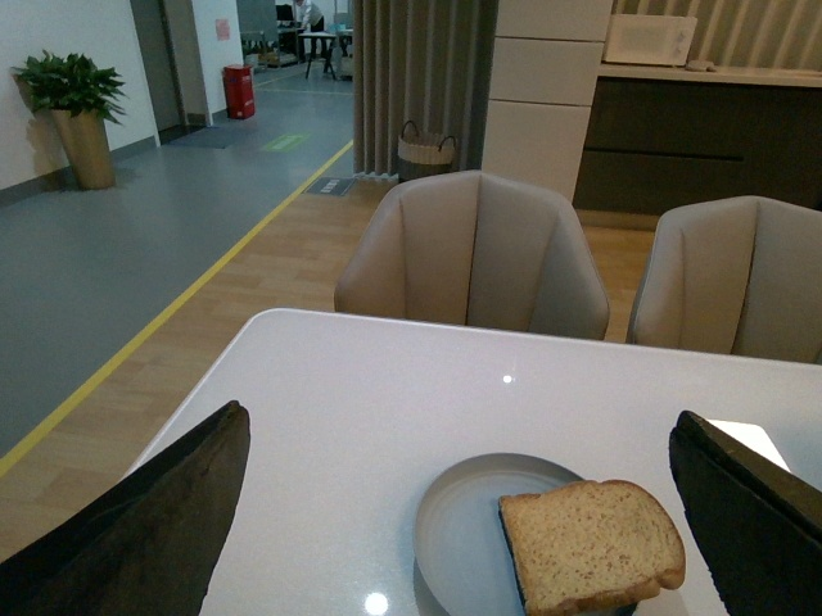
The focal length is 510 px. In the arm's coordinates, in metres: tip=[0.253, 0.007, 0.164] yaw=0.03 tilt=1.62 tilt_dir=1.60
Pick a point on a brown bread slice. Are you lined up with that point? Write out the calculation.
Brown bread slice: at (590, 546)
Where the gripper would land if lowered straight down: below the picture
Gap right in the picture ≈ 0.156 m
Gap up in the picture ≈ 0.215 m
Picture right, in the arm's axes = (cos(yaw), sin(yaw)) = (cos(0.03), sin(0.03)) = (1.000, 0.030)
Picture up, in the arm's axes = (-sin(yaw), cos(yaw)) = (-0.030, 1.000)
Move = gap right × picture right + gap up × picture up = 0.156 × (1.000, 0.030) + 0.215 × (-0.030, 1.000) = (0.150, 0.220) m
Target = tip + move = (0.253, 0.007) + (0.150, 0.220) = (0.403, 0.227) m
Distance to move = √(0.150² + 0.220²) = 0.266 m
Lined up (within 0.02 m)? 0.266 ≥ 0.02, so no
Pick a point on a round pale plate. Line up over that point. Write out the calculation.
Round pale plate: at (456, 526)
Where the gripper would land if lowered straight down: below the picture
Gap right in the picture ≈ 0.047 m
Gap up in the picture ≈ 0.258 m
Picture right, in the arm's axes = (cos(yaw), sin(yaw)) = (cos(0.03), sin(0.03)) = (1.000, 0.030)
Picture up, in the arm's axes = (-sin(yaw), cos(yaw)) = (-0.030, 1.000)
Move = gap right × picture right + gap up × picture up = 0.047 × (1.000, 0.030) + 0.258 × (-0.030, 1.000) = (0.039, 0.259) m
Target = tip + move = (0.253, 0.007) + (0.039, 0.259) = (0.292, 0.266) m
Distance to move = √(0.039² + 0.259²) = 0.262 m
Lined up to begin with (within 0.02 m)? 0.262 ≥ 0.02, so no
